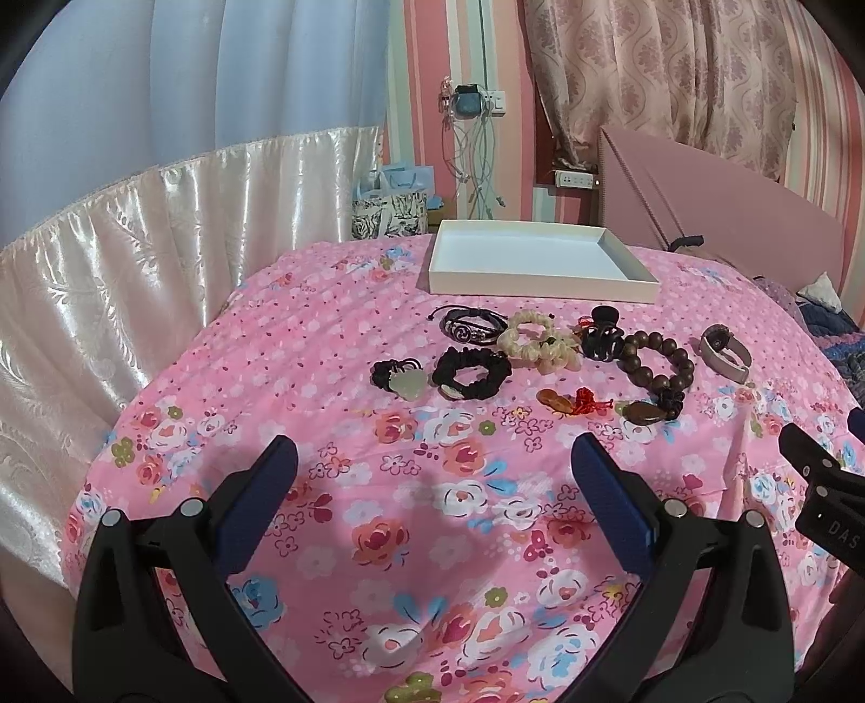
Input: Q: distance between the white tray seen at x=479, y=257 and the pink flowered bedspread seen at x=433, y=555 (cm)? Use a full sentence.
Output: The 3D distance between the white tray seen at x=479, y=257 and the pink flowered bedspread seen at x=433, y=555 comes to 45.2 cm.
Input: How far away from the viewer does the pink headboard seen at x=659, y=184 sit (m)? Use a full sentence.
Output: From the lens, the pink headboard seen at x=659, y=184 is about 0.914 m away.
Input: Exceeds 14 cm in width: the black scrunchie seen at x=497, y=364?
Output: No
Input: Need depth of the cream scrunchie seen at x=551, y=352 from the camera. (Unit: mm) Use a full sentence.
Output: From the lens, the cream scrunchie seen at x=551, y=352 is about 293 mm away.
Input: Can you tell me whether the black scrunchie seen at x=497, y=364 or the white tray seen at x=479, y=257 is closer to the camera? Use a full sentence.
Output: Of the black scrunchie seen at x=497, y=364 and the white tray seen at x=479, y=257, the one in front from the camera's view is the black scrunchie.
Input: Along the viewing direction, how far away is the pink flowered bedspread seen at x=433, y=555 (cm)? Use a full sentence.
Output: From the viewpoint of this photo, the pink flowered bedspread seen at x=433, y=555 is 17.3 cm away.
